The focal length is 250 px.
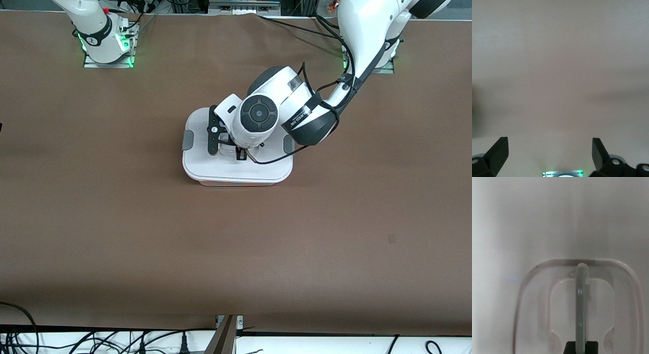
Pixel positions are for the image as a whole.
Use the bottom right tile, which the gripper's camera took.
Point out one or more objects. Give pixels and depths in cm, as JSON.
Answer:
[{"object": "thin translucent handle", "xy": [580, 306], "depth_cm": 16.8}]

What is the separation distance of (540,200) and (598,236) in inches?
2.15

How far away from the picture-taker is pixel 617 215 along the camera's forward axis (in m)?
0.20

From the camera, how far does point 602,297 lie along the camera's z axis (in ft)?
0.67

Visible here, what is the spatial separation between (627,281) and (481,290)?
11.6 centimetres

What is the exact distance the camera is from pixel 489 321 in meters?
0.19

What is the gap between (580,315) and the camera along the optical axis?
166mm

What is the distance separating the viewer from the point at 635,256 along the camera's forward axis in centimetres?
20.6

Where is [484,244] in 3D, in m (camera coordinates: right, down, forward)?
(-0.054, -0.015, 0.189)

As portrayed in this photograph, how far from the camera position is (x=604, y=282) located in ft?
0.67

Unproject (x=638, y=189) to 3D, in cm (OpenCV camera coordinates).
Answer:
(6.6, -6.4, 19.9)

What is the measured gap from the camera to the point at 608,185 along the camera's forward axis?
19.8 cm

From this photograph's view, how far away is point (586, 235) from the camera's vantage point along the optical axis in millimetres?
202

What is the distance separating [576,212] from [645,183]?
64 millimetres
